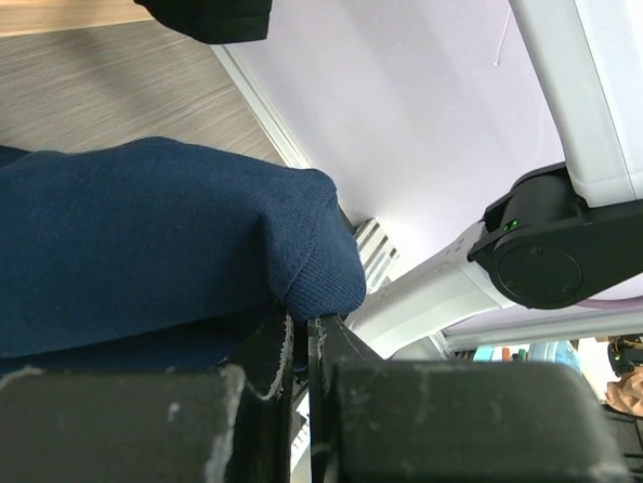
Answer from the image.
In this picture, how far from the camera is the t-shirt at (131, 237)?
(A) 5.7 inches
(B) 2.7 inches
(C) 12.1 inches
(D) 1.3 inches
A
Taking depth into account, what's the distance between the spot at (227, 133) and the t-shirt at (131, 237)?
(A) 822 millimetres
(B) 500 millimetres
B
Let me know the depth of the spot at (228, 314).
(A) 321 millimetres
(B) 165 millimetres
B
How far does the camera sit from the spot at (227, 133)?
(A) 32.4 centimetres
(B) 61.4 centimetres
B
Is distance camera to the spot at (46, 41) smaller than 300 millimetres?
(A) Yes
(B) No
B
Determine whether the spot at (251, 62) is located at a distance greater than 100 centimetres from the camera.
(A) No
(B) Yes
A
